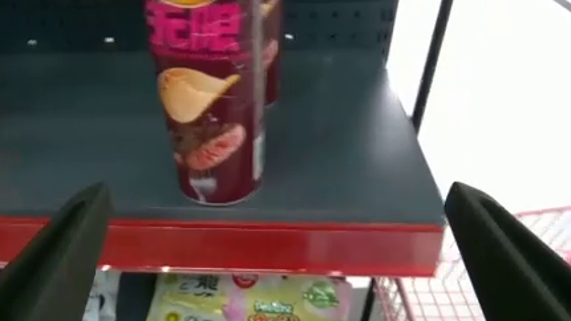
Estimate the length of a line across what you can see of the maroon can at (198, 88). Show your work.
True span ≈ 6.4 cm
Opposite edges: (159, 90), (264, 86)
Span in the image = √((264 − 159)² + (90 − 86)²) = 105 px
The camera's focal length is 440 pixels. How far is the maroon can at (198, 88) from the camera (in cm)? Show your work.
Depth = focal length × true span ÷ span in the image = 440 × 6.4 ÷ 105 = 26.8 cm
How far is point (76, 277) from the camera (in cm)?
10.0
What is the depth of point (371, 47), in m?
0.514
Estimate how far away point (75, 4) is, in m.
0.517
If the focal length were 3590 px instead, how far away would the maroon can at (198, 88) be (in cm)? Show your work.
Depth = focal length × true span ÷ span in the image = 3590 × 6.4 ÷ 105 = 218.8 cm
